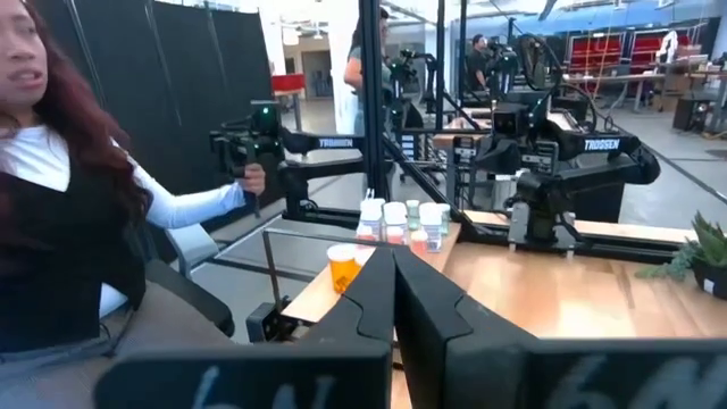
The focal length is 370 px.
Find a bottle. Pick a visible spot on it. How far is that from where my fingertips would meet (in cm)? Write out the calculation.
Where the fingertips would meet: at (399, 264), depth ≈ 10.9 cm
Bottle: at (429, 214), depth ≈ 68.1 cm
Forward = object depth - fingertip depth = 68.1 - 10.9 = 57.2 cm
Right of the fingertips ≈ 11.2 cm
Down from the fingertips ≈ 0.4 cm
Straight-line distance = sqrt(forward^2 + right^2 + down^2) = sqrt(57.2^2 + 11.2^2 + 0.4^2) = 58.3 cm
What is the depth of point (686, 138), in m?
5.072
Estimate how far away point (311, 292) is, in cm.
58.3
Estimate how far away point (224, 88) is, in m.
2.826
